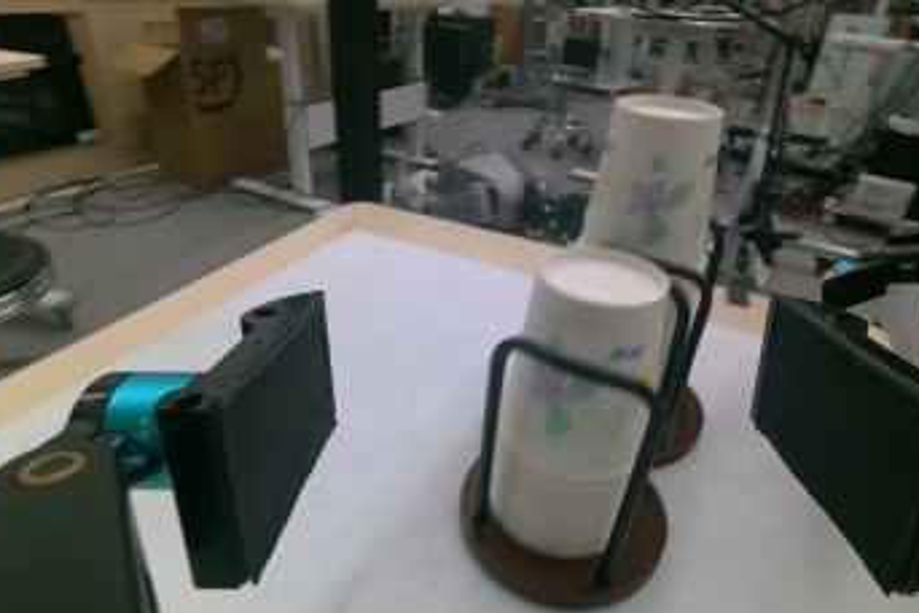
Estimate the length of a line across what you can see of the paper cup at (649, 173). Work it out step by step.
Physical size ≈ 5.7 cm
Edge pixels: (601, 163), (714, 188)
Size in the image = √((714 - 601)² + (188 - 163)²) = 116 px
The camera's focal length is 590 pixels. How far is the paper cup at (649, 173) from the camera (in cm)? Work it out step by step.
Depth = focal length × physical size / size in the image = 590 × 5.7 / 116 = 29.0 cm
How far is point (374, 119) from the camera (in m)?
1.355
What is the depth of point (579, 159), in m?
2.978
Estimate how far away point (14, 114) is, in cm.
207.0
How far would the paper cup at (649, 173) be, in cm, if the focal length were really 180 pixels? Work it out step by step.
Depth = focal length × physical size / size in the image = 180 × 5.7 / 116 = 8.8 cm
